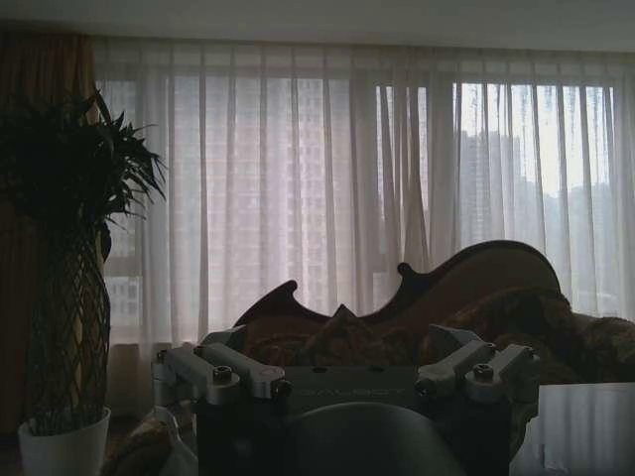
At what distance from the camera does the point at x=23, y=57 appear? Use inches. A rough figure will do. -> Looks like 86 inches.
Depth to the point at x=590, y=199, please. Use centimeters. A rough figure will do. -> Roughly 261 centimeters.
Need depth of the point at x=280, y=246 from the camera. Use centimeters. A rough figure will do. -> 245 centimeters, roughly.
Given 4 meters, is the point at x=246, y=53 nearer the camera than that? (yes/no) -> Yes.
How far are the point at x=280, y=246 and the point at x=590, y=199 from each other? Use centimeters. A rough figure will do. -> approx 211 centimeters
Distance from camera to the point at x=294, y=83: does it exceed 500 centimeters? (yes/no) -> No.
